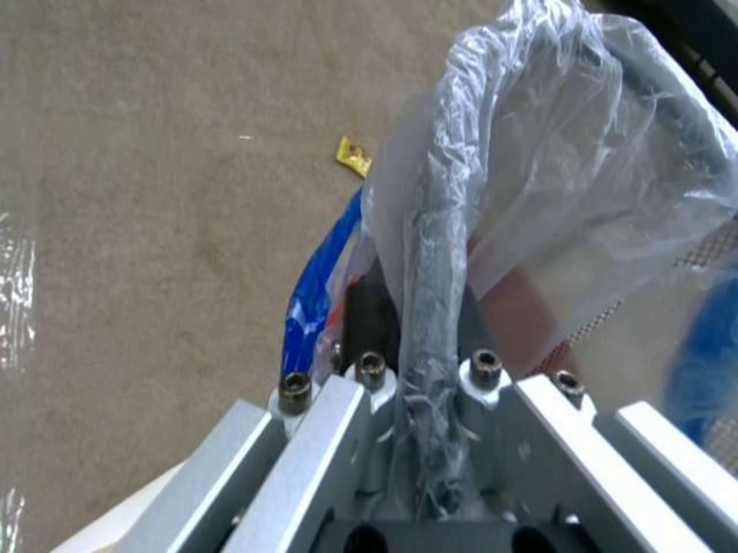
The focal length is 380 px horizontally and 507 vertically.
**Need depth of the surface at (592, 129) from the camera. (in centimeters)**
In camera coordinates, the surface at (592, 129) has a depth of 16.5 cm.

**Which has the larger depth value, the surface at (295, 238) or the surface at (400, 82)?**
Seen from the camera, of the surface at (295, 238) and the surface at (400, 82) the further one is the surface at (400, 82).

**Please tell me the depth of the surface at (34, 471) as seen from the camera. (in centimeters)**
The surface at (34, 471) has a depth from the camera of 36.8 cm.

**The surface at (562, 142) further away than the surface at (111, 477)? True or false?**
false

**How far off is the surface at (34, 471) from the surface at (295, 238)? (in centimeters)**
The distance from the surface at (295, 238) to the surface at (34, 471) is 38.0 cm.

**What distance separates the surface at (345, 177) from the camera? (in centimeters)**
The image puts the surface at (345, 177) at a depth of 72.7 cm.

